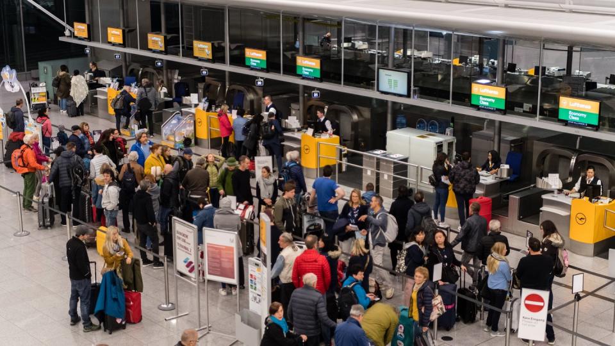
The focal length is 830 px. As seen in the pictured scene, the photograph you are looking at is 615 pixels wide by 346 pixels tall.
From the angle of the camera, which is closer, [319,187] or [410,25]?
[319,187]

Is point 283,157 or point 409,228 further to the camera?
point 283,157

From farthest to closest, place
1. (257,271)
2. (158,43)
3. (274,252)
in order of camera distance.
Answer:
(158,43) > (274,252) > (257,271)

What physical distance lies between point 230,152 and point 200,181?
19.8ft

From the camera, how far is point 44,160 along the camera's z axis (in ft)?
56.0

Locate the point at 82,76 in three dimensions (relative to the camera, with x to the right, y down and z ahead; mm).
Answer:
(-7074, -3029, 25938)

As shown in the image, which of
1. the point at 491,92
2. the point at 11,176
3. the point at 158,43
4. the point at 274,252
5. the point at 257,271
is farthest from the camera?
the point at 158,43

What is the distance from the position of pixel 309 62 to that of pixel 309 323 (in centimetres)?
1109

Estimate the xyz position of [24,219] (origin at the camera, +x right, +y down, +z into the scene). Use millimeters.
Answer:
(-5853, 959, 17047)

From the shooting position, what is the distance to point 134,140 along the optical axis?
2311 cm

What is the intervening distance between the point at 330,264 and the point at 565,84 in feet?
28.4

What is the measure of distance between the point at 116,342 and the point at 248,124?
864cm

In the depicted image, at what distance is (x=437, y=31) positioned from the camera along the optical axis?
19078 mm

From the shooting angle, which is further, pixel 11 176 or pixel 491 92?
pixel 11 176

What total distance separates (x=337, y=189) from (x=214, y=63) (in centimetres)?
1030

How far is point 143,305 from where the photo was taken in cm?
1278

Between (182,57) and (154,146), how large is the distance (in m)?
8.78

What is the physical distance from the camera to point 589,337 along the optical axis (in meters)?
11.0

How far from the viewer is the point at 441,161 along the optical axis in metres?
15.7

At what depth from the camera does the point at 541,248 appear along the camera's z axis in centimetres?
1159

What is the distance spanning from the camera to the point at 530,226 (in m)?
15.8

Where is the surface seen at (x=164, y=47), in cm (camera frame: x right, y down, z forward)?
(-428, -374, 2466)

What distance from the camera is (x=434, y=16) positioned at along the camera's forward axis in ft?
53.4
